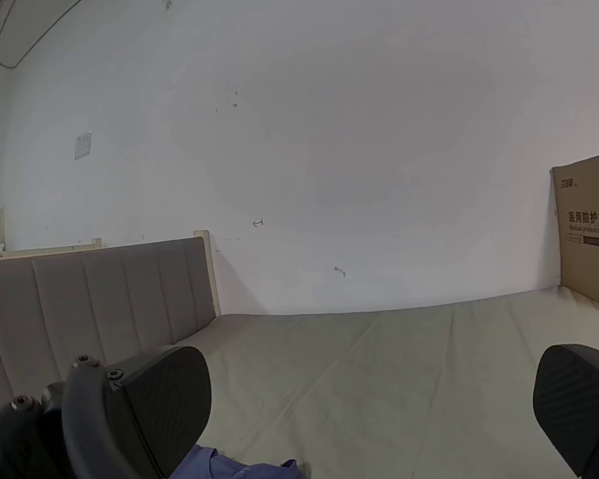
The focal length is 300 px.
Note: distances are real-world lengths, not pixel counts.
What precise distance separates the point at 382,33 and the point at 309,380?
1320 millimetres

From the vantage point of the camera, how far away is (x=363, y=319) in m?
1.041

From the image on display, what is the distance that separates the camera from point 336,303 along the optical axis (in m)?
1.200

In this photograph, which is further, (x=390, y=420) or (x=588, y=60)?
(x=588, y=60)

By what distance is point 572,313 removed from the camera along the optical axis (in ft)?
2.023

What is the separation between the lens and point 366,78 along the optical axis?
107.2cm

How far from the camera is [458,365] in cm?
58.8

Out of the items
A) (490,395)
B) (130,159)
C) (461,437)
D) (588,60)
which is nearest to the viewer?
(461,437)

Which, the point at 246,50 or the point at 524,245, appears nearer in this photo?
the point at 524,245

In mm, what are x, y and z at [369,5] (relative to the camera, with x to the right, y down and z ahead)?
(259, -1059, 1030)

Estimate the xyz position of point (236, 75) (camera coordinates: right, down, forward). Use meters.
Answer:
(-0.339, -0.763, 1.269)

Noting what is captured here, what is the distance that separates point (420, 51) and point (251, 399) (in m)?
1.345

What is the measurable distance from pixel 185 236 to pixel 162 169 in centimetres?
37.5

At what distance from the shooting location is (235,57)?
4.154 feet

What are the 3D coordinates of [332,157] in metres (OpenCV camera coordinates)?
(0.125, -0.329, 1.150)

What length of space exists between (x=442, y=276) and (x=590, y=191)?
25.40 inches

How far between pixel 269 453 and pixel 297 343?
495 mm

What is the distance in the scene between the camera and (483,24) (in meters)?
0.866

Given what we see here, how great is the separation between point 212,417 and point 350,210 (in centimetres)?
86.7

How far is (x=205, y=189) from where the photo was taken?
135.8cm

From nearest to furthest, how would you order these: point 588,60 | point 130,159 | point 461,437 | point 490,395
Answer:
1. point 461,437
2. point 490,395
3. point 588,60
4. point 130,159

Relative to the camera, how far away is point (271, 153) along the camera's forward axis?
1.236 meters

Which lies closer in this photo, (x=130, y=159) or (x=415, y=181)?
(x=415, y=181)
